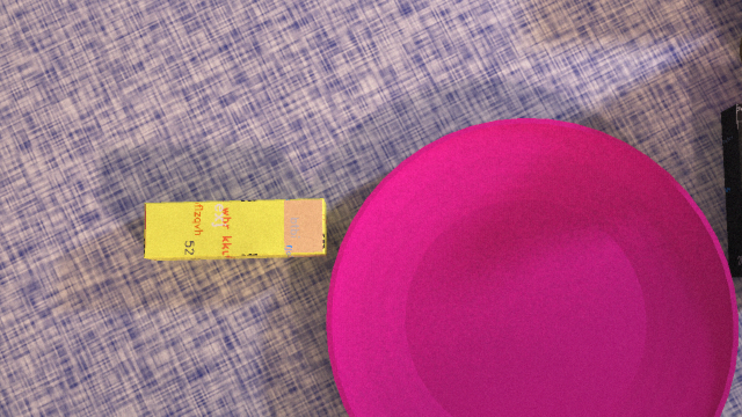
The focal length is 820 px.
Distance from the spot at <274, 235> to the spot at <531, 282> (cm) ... 15.2
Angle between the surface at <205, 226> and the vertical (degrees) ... 90
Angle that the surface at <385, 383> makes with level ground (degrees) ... 21
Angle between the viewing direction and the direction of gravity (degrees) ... 7
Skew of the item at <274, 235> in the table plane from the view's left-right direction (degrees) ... 1
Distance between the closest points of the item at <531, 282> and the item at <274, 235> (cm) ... 0.7
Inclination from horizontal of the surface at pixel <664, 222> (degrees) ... 24
